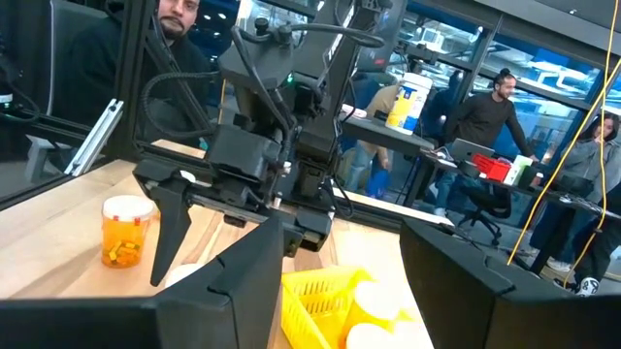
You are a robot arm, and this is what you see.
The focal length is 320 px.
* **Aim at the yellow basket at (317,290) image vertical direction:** down
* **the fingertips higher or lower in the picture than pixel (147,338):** higher
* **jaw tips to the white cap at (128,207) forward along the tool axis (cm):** 19.3
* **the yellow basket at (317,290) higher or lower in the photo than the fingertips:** lower
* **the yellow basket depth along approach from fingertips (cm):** 17.5
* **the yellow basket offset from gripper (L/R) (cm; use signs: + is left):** 0.9
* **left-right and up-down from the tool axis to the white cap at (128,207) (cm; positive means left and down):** (20.4, 9.0)
